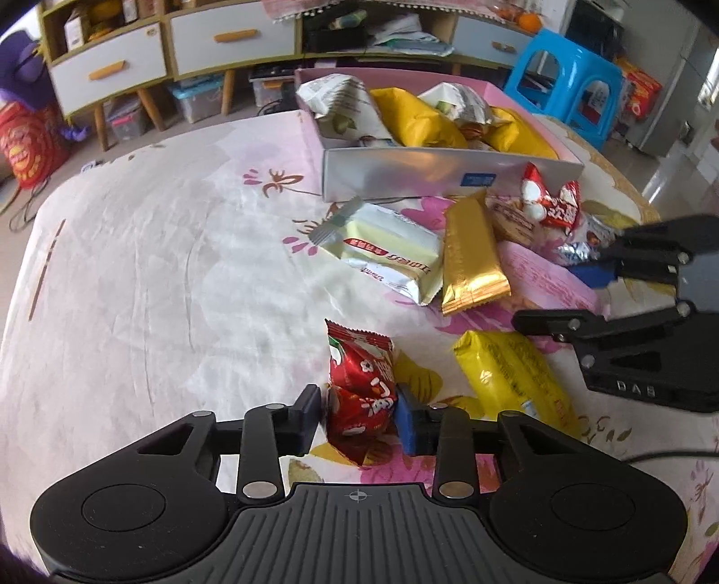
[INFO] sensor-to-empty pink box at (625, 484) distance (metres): Not found.
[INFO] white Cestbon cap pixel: Not found.
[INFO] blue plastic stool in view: Yes.
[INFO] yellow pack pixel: (517, 377)
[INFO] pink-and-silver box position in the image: (431, 173)
